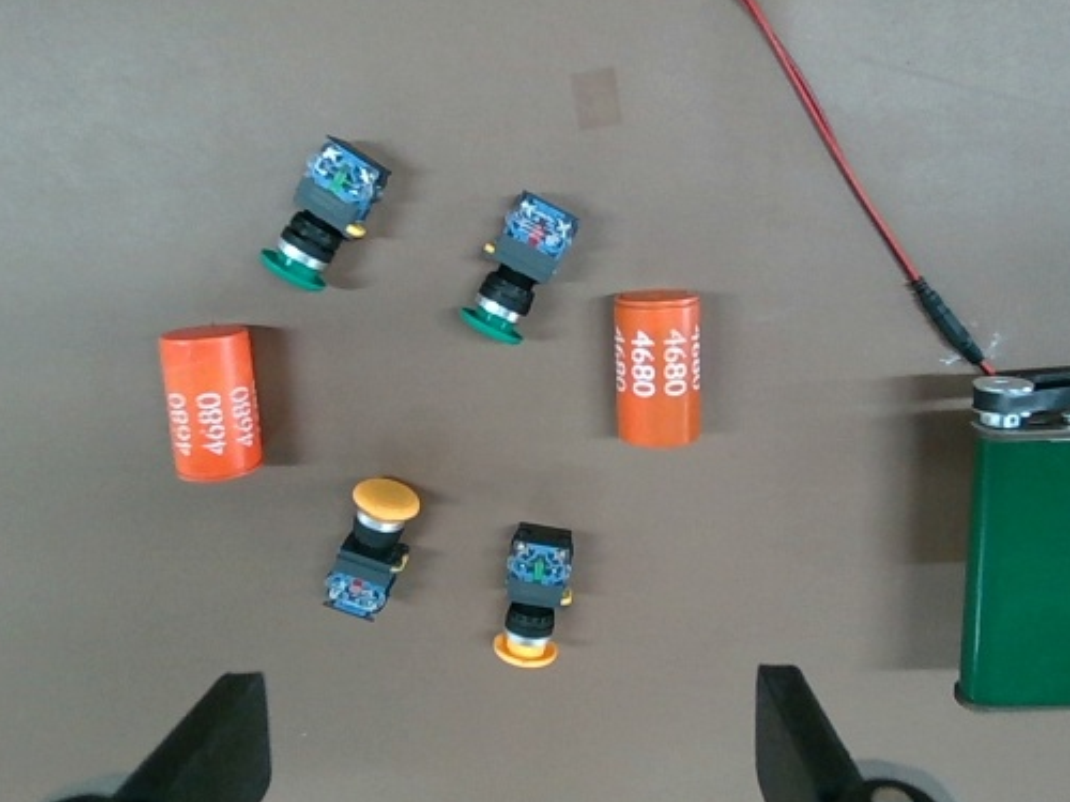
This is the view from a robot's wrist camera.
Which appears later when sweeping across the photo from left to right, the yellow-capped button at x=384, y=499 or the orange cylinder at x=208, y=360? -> the yellow-capped button
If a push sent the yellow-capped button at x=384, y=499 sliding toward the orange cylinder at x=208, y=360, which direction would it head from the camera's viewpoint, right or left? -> left
